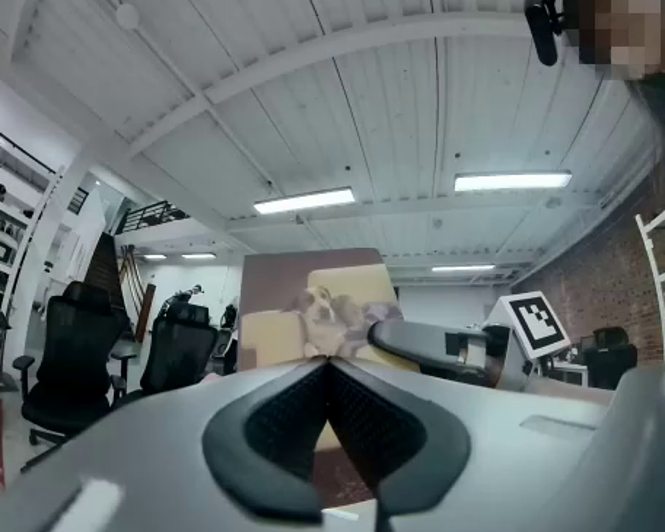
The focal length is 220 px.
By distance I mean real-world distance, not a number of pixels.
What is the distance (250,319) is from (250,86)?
6.532 feet

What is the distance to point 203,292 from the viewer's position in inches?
195.06

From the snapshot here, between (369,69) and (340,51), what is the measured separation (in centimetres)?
38.4

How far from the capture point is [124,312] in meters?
4.003

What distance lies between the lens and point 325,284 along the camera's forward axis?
0.750 feet

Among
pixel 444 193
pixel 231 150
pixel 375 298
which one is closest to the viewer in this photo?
pixel 375 298

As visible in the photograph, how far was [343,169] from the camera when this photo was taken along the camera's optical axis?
251.7 cm

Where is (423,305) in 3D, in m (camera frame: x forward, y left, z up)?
(5.066, -2.180, -0.960)

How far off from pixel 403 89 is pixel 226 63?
1511 mm

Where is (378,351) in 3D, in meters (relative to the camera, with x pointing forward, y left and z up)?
(0.188, -0.041, -0.077)

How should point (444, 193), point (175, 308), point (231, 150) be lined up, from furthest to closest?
point (444, 193) > point (231, 150) > point (175, 308)

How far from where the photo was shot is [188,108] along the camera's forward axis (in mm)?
1544

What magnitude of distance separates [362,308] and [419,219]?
3.504 metres

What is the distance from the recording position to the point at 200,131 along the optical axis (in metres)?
2.005

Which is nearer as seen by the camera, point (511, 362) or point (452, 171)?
point (511, 362)

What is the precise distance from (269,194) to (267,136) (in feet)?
3.700

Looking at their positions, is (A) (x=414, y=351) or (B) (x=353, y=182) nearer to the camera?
(A) (x=414, y=351)

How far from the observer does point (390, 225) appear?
3628mm

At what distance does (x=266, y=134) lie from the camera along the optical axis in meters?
2.058

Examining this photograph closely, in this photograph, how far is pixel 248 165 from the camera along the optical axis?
2552mm

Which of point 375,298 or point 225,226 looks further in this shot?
point 225,226

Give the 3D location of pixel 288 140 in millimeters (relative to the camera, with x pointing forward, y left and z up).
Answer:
(2131, 478, 1352)

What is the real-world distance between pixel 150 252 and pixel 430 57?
6.928 meters
